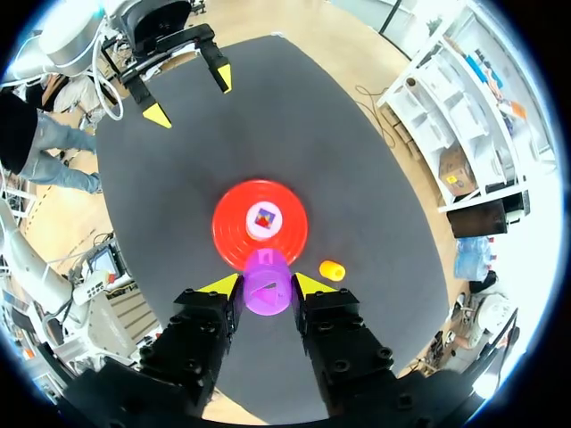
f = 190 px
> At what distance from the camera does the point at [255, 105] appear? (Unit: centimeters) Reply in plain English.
That's 38.5 cm.
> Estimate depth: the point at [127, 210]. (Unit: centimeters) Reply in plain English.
Roughly 32.2 cm.
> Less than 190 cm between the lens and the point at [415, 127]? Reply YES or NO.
YES
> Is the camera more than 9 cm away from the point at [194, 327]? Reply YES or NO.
NO
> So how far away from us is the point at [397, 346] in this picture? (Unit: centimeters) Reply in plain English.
Maybe 33.4 cm.
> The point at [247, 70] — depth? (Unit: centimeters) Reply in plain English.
Close to 40.1 cm.
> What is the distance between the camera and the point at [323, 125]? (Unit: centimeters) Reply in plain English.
Somewhere near 39.4 cm.
